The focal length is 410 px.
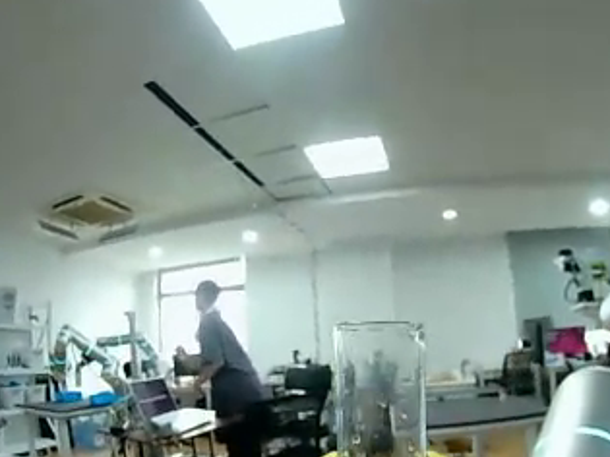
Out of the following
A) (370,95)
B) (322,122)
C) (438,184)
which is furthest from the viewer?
(438,184)

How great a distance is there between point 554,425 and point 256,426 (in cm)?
217.9

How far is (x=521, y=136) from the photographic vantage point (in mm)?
2930

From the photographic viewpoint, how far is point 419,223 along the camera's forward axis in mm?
4730

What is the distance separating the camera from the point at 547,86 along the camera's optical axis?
2.263 m

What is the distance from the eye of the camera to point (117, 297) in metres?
5.615

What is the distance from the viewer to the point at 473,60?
2.150 m

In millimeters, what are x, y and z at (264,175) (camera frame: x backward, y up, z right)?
(-3650, 478, -367)

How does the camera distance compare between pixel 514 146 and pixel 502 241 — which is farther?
pixel 502 241

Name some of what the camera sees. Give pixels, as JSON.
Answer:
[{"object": "tube", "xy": [380, 397]}]

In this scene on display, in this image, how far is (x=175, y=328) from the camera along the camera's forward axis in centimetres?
585.2

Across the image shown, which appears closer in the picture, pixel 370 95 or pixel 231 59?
pixel 231 59

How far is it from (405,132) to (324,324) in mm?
2970

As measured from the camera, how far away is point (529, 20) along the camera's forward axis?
1.750 m

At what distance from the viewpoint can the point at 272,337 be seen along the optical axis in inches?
207.96

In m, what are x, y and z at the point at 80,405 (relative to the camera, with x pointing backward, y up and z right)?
(-2.646, -1.245, -1.815)

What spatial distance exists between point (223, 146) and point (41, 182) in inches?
69.47

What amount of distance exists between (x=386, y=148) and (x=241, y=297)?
318.9 cm
